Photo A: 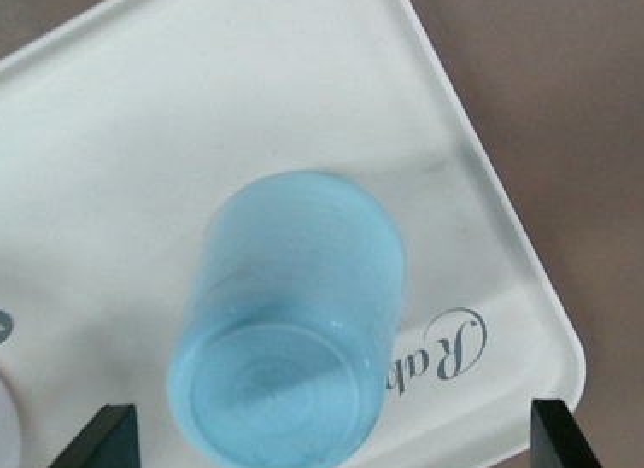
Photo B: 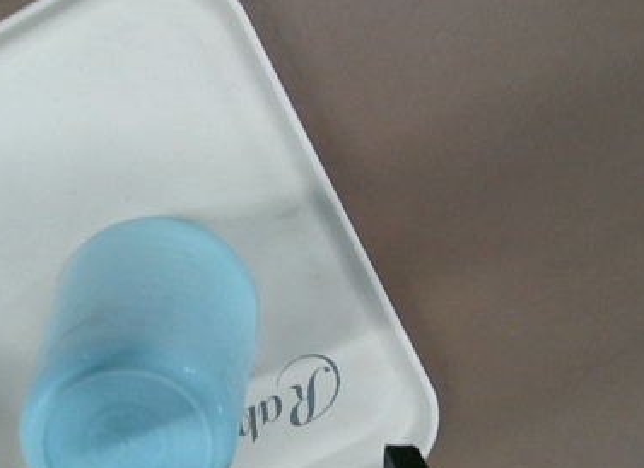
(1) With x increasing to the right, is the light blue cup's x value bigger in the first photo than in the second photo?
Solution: yes
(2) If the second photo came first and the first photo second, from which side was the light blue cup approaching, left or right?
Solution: left
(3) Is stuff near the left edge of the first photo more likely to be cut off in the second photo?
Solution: yes
